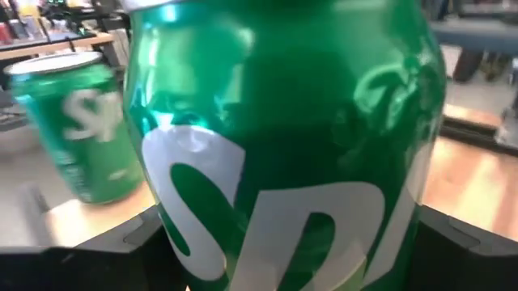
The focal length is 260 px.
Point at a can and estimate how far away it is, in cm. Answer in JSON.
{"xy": [292, 145], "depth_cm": 4.8}
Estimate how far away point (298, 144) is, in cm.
4.8
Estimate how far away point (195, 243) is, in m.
0.06
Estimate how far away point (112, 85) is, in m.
0.21
